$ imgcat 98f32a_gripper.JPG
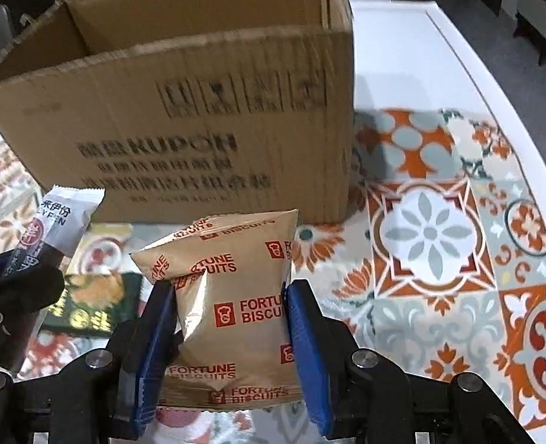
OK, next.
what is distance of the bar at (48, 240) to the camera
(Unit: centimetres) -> 13.6 cm
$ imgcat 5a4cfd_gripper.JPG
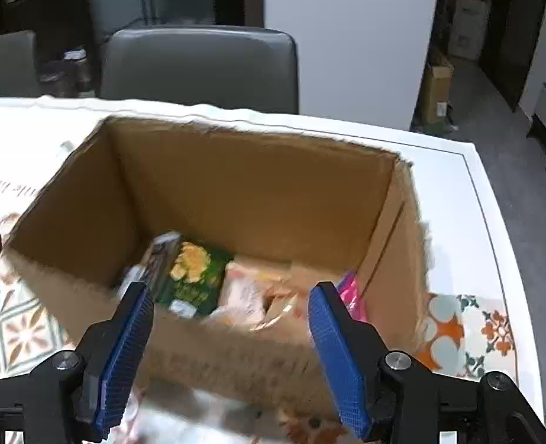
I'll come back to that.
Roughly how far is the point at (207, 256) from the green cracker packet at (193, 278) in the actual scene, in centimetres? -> 3.1 cm
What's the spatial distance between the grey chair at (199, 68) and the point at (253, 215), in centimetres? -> 38.8 cm
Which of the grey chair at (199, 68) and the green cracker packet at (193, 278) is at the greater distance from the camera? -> the grey chair
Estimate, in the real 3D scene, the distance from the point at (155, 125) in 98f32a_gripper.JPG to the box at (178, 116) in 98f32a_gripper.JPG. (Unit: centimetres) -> 1.7 cm
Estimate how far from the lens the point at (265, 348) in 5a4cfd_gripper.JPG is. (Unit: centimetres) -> 15.8 cm
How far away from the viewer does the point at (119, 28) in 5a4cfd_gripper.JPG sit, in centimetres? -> 133.1 cm
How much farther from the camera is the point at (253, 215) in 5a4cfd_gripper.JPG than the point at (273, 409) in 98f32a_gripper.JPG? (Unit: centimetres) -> 11.7 cm
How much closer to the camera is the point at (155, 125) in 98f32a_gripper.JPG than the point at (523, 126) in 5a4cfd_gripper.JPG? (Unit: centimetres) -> 185.5 cm
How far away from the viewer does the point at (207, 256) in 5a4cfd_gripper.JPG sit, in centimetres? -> 33.6 cm
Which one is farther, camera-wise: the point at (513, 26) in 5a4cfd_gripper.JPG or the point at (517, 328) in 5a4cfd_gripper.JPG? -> the point at (513, 26) in 5a4cfd_gripper.JPG
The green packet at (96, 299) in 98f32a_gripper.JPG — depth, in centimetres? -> 22.9 cm
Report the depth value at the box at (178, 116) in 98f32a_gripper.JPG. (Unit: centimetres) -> 17.8 cm
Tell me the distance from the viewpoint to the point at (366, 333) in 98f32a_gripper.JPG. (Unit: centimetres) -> 21.3 cm
